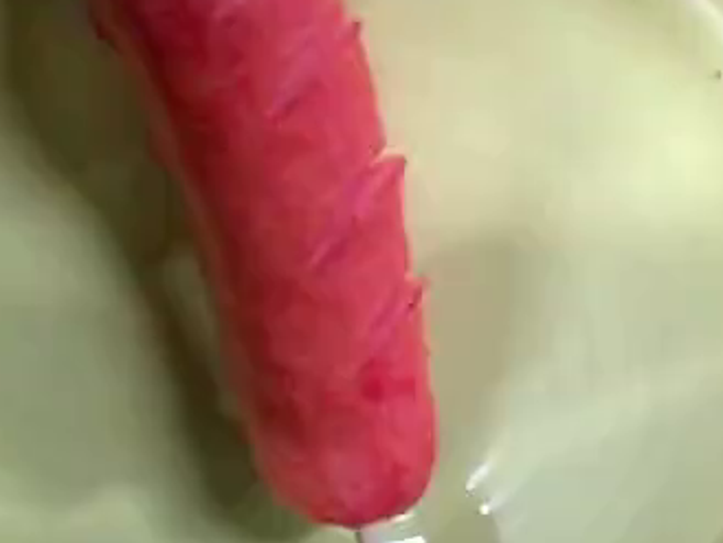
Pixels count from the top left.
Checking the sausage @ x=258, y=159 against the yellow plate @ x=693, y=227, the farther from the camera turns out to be the yellow plate.
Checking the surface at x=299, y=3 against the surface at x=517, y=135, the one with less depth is the surface at x=299, y=3.
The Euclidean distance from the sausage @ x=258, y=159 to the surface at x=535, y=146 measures 5 cm.
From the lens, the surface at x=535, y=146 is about 13 cm away.
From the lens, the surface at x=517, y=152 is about 13 cm away.
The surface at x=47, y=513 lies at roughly 14 cm from the camera.
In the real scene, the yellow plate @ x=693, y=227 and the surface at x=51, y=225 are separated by 9 cm, point to point.
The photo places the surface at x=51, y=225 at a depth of 13 cm.
